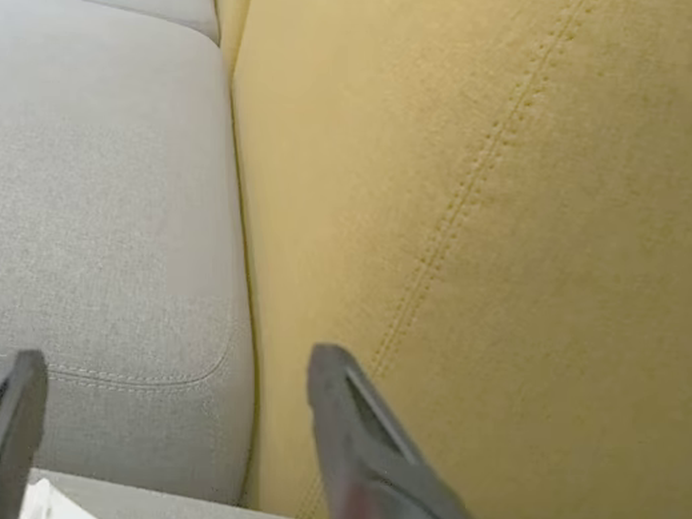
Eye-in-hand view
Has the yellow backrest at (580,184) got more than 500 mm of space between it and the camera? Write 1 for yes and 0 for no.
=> 0
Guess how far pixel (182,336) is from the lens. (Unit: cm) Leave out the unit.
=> 46.0
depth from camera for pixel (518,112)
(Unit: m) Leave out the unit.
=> 0.327
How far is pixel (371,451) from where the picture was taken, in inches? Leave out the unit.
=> 3.4
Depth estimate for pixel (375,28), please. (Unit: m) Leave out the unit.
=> 0.460
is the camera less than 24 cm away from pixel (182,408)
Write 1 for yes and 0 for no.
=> 0
